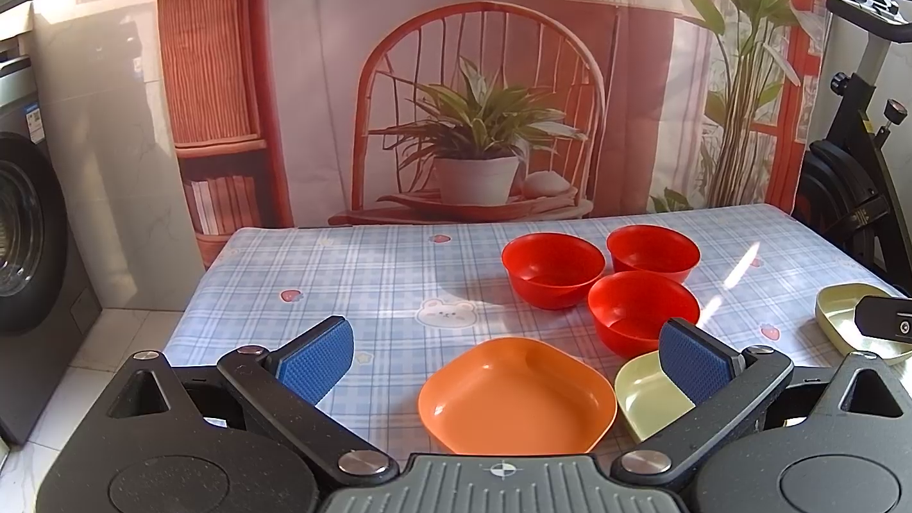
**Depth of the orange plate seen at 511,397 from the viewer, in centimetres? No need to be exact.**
40 cm

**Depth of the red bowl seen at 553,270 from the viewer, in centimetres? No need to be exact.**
58 cm

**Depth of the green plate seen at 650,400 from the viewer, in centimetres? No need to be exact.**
40 cm

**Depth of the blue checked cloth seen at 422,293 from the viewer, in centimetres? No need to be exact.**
56 cm

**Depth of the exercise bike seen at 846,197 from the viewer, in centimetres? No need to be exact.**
88 cm

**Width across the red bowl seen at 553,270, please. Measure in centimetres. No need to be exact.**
11 cm

